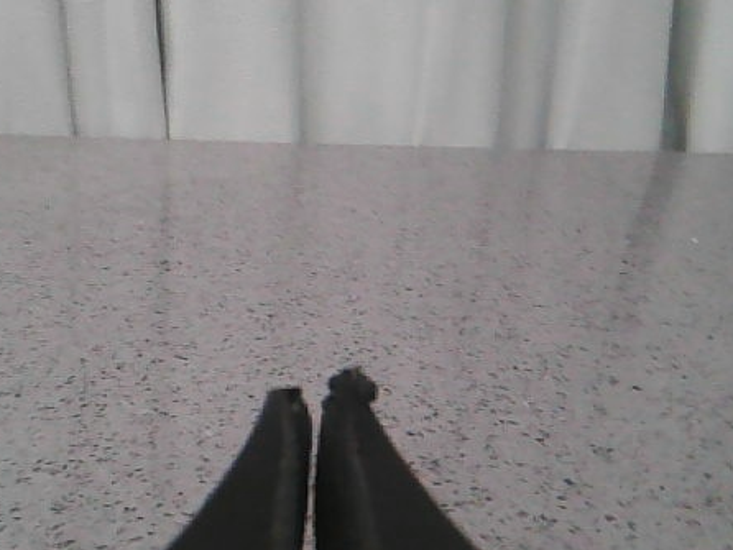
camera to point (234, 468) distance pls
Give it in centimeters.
9.1

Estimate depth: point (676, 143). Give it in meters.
0.690

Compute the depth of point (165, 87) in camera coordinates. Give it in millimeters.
616

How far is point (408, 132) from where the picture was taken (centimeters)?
64.6

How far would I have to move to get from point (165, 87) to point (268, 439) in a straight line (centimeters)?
56.4

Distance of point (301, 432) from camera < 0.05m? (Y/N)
N

